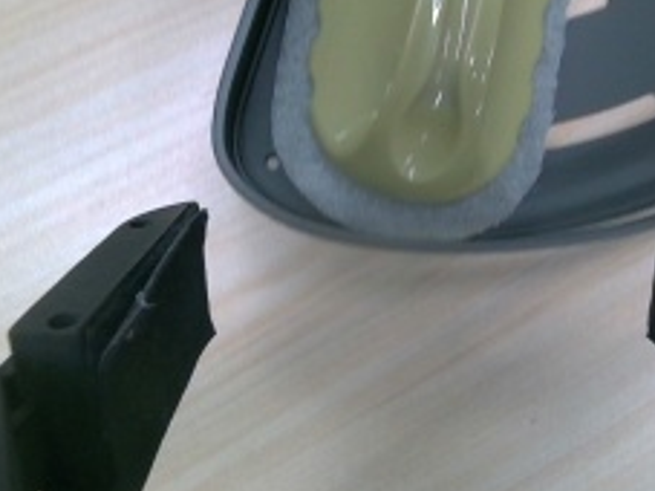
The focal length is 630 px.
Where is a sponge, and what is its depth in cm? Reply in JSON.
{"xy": [367, 183], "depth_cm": 16.7}
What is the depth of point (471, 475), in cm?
20.2
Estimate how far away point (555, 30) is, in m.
0.181
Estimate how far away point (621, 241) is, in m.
0.209
